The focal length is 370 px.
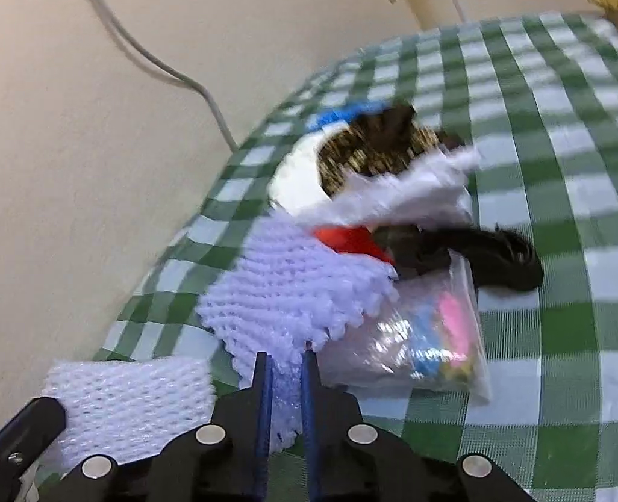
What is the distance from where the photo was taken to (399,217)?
159 mm

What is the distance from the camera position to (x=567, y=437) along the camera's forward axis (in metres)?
0.10

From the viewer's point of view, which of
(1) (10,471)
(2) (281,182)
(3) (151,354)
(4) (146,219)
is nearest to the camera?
(1) (10,471)

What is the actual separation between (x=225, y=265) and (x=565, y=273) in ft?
0.75

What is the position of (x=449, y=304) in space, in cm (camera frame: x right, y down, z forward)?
(6.2, 2.3, 15.4)

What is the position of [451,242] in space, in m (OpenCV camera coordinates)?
(0.069, -0.005, 0.170)

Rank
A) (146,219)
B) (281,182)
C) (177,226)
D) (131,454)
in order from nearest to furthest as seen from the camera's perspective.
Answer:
1. (131,454)
2. (281,182)
3. (146,219)
4. (177,226)

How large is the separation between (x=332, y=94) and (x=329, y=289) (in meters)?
0.37

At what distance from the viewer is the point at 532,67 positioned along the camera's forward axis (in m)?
0.29

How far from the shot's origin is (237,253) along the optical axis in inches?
11.34

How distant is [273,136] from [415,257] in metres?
0.28

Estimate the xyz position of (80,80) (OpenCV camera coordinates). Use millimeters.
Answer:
(-213, -168, 276)

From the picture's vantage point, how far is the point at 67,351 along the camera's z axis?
10.38 inches

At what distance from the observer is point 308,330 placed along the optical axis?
0.453 feet

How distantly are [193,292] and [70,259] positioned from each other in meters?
0.13

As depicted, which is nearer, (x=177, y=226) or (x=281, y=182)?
(x=281, y=182)

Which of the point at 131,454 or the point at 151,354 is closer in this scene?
the point at 131,454

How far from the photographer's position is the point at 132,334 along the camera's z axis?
26.7 cm

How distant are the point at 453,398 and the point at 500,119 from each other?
21.5 cm

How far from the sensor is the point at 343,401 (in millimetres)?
93

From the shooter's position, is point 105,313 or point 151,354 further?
point 105,313

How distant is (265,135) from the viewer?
0.42 metres

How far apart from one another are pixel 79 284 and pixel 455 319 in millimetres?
296
